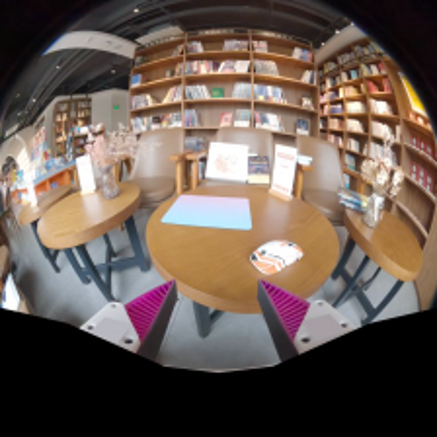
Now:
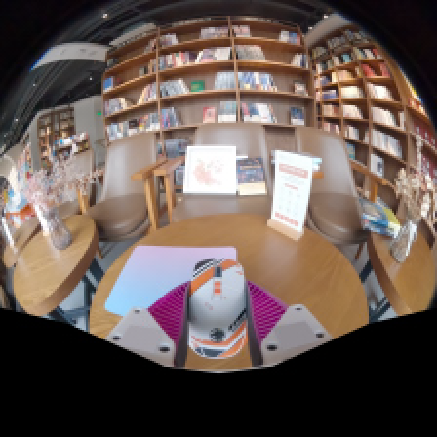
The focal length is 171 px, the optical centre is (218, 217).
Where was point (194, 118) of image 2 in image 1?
[212, 121]
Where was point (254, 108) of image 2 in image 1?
[265, 117]
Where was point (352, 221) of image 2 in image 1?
[336, 206]
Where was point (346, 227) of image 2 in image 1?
[330, 209]
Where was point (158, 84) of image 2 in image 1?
[184, 87]
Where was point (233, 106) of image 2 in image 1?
[247, 114]
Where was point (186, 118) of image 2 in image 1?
[205, 120]
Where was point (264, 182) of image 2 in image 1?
[268, 174]
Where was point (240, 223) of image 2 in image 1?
[251, 190]
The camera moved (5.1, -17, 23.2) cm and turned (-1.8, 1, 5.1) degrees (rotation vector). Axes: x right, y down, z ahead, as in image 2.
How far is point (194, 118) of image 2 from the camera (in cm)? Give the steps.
Same point in image 1: (212, 121)
Lens distortion: too large to triangulate
Depth ≈ 183.4 cm
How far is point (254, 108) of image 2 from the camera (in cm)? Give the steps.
Same point in image 1: (265, 117)
Lens distortion: too large to triangulate
Depth ≈ 149.1 cm
